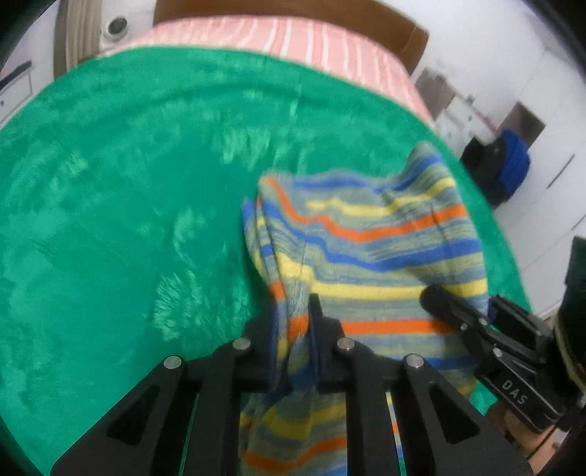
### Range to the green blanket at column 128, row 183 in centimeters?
~18.2 centimeters

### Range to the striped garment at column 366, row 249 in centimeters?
~17.9 centimeters

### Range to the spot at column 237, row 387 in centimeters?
~6.4 centimeters

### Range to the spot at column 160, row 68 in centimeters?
~37.4 centimeters

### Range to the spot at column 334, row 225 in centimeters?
~18.7 centimeters

